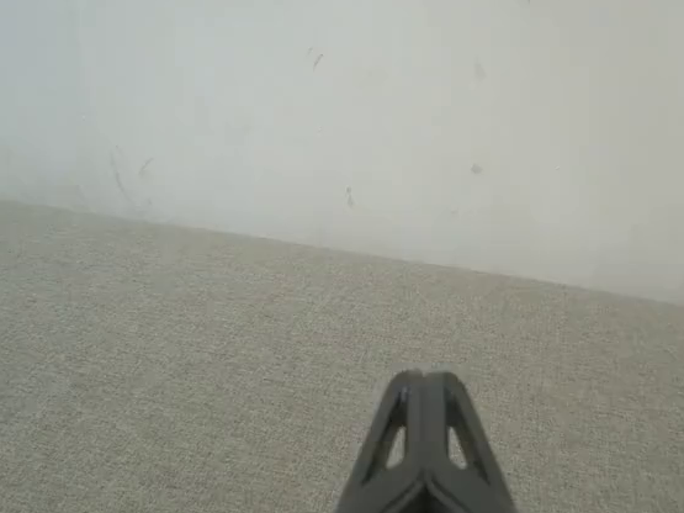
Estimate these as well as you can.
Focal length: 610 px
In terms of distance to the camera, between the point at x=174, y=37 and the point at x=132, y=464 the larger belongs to the point at x=174, y=37.
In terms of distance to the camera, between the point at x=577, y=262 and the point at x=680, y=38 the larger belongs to the point at x=577, y=262.
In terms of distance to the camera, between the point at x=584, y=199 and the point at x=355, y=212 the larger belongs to the point at x=355, y=212.
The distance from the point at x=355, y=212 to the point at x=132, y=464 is 15.0 inches.
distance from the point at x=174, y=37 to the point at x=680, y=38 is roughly 17.3 inches
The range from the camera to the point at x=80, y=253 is 18.7 inches.
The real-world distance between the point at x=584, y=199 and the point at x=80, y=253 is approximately 16.4 inches.
